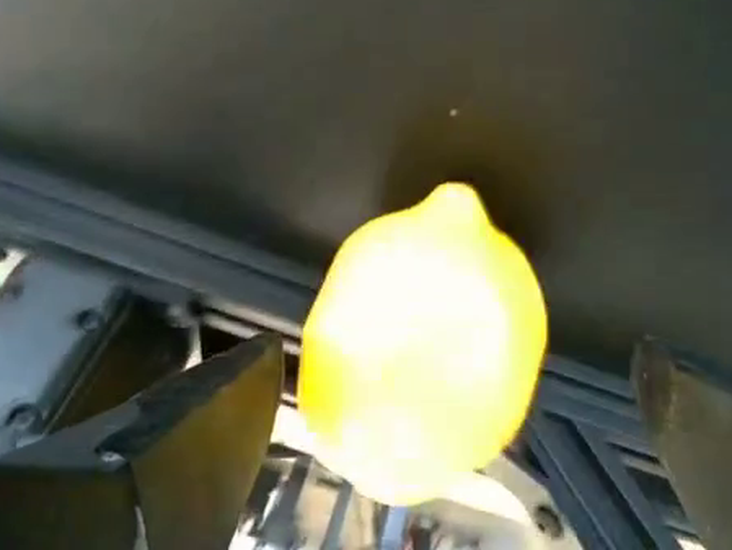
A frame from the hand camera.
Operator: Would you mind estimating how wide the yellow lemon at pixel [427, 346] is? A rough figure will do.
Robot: 56 millimeters
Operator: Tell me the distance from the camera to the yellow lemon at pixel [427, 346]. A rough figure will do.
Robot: 103 millimeters
